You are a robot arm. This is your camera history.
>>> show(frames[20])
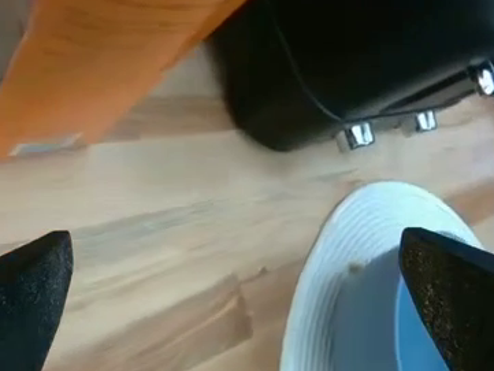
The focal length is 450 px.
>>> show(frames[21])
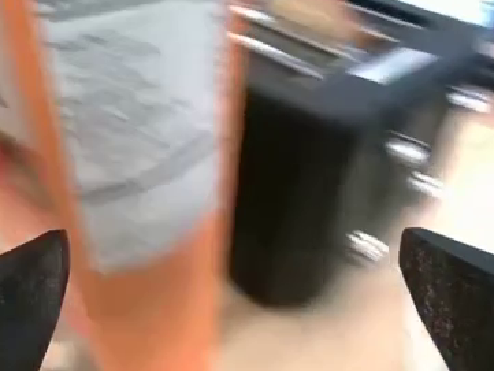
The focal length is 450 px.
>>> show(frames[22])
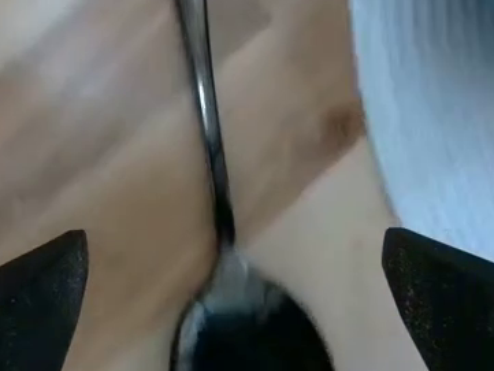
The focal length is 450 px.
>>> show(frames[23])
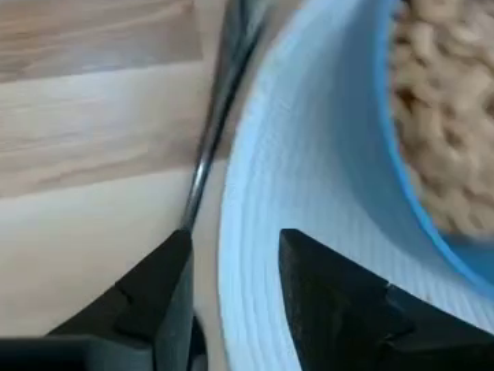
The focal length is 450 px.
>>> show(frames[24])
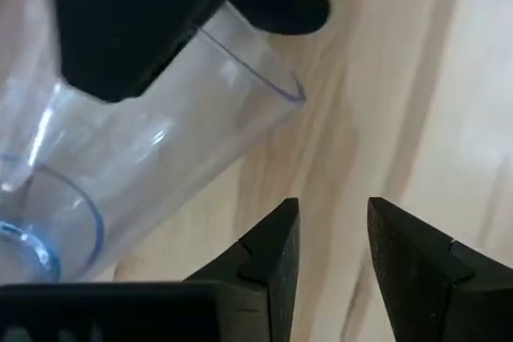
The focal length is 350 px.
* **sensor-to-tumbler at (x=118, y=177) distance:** 16.8 cm.
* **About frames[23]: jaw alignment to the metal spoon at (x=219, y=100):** 0.0 cm to the left and 1.9 cm up.
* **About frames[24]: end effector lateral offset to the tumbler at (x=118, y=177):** 10.0 cm to the left.
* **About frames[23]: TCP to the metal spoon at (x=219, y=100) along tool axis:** 9.3 cm.
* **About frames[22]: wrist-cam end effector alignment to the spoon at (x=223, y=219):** 0.2 cm to the left and 0.1 cm up.
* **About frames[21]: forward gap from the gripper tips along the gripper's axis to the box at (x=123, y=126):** 0.7 cm.
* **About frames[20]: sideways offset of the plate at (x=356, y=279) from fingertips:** 9.4 cm to the right.
